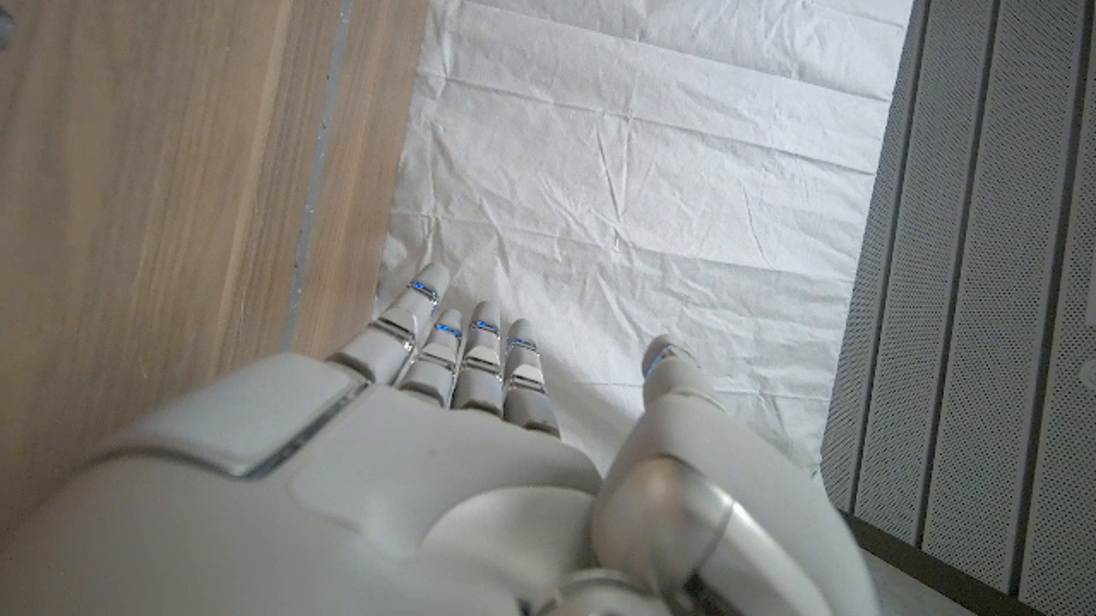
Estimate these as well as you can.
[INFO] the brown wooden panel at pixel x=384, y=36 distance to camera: 40.4 centimeters.
